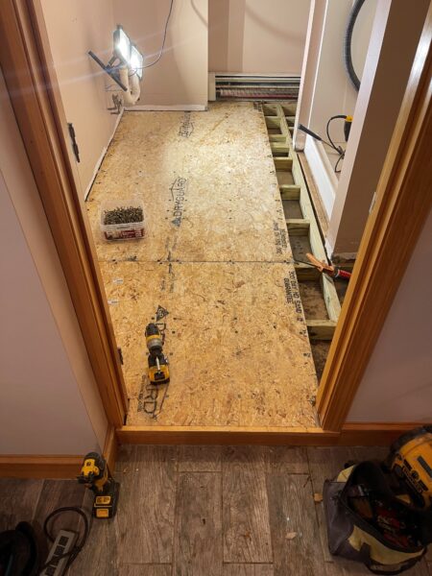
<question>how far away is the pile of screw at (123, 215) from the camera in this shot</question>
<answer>234 cm</answer>
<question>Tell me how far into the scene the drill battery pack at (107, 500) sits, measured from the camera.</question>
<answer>153 cm</answer>
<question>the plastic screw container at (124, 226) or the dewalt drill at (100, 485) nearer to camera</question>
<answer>The dewalt drill</answer>
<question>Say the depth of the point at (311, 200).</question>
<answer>258 cm</answer>
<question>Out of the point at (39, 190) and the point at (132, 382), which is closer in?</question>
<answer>The point at (39, 190)</answer>
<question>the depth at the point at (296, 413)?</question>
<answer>169 cm</answer>
